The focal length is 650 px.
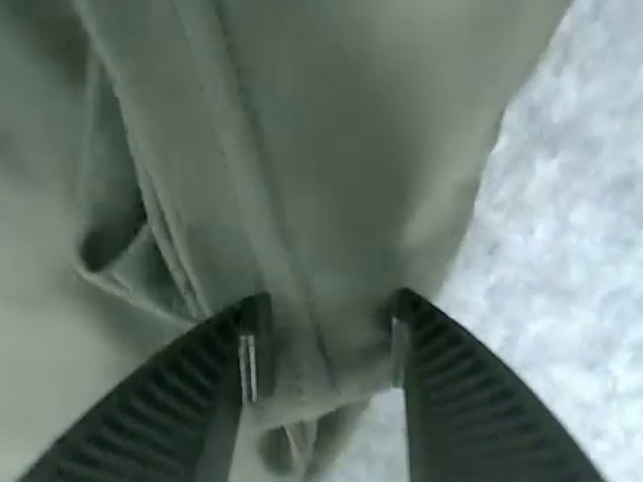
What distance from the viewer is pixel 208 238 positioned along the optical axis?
0.445ft

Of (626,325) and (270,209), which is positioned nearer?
(270,209)

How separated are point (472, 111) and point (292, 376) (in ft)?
0.223

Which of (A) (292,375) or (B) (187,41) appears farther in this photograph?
(A) (292,375)

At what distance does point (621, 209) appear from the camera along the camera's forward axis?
0.150 metres

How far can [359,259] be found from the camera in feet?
0.449

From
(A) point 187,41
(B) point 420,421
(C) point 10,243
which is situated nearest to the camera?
(B) point 420,421

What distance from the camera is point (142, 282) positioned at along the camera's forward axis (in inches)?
5.60

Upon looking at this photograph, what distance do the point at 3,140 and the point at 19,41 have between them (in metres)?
0.021

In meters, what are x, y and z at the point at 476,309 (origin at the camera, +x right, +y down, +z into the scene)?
(0.038, 0.017, 0.163)

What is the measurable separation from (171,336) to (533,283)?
86 mm

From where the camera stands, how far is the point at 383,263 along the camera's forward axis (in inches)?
5.40

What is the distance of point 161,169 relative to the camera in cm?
12.9

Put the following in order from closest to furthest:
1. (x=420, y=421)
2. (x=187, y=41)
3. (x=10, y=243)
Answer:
(x=420, y=421), (x=187, y=41), (x=10, y=243)

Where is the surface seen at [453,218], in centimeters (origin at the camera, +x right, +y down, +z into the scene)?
(2.8, -0.5, 13.9)

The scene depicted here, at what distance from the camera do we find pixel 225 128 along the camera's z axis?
128 mm

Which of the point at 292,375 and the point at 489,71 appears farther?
the point at 292,375

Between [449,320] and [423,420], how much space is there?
26mm

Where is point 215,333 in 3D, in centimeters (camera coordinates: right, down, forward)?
(-1.9, 1.6, 11.7)

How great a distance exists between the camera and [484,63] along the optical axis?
12.2cm

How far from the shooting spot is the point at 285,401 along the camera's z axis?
0.147m

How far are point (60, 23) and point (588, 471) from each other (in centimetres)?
11.0

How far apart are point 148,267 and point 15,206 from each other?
3.0cm
